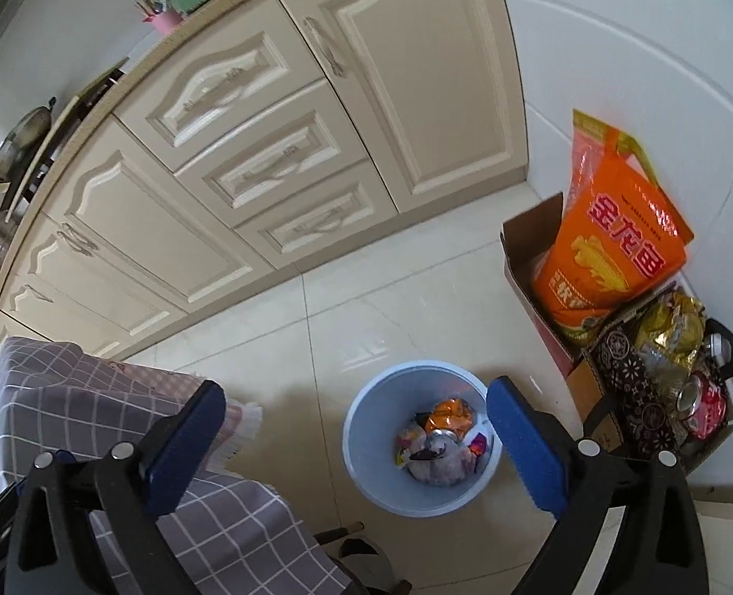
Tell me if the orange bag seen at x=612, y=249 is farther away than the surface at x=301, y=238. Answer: no
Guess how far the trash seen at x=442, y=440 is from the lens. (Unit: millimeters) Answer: 626
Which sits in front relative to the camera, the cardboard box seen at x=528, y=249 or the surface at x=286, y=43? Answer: surface at x=286, y=43
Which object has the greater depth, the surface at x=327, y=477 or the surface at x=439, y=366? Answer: surface at x=327, y=477
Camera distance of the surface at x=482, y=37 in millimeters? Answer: 485
